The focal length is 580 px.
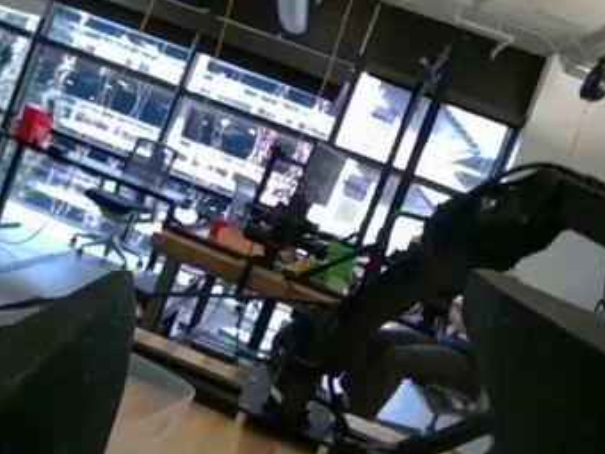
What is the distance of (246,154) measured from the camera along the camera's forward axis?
4652 mm

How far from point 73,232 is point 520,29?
150.75 inches

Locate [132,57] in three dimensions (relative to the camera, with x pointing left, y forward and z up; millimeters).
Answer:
(1422, 4654, 1413)

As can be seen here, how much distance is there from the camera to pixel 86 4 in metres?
4.660

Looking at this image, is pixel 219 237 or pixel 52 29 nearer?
pixel 219 237

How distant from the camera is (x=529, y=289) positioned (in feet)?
0.325

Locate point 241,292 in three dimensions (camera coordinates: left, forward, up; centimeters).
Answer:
(21.7, 200.8, -22.7)

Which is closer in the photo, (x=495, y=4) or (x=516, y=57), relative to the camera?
(x=495, y=4)

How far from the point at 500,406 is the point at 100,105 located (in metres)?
4.970

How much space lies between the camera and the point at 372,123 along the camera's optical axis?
4.639 meters

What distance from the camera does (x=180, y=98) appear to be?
183.37 inches

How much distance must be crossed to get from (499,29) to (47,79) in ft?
12.044

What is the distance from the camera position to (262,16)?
183.44 inches

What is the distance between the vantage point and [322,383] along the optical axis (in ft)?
2.470

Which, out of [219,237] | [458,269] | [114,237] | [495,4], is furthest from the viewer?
[114,237]

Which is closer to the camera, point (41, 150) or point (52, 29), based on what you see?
point (41, 150)

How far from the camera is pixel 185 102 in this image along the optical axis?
15.288 ft

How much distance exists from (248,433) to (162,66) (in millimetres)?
4402

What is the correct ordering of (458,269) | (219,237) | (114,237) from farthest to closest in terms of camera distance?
(114,237) > (219,237) > (458,269)

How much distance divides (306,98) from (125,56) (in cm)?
156.1

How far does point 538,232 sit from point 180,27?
465.4 centimetres

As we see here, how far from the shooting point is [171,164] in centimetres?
462.7

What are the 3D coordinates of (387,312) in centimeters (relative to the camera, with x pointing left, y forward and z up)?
(-9.2, 65.1, -9.3)
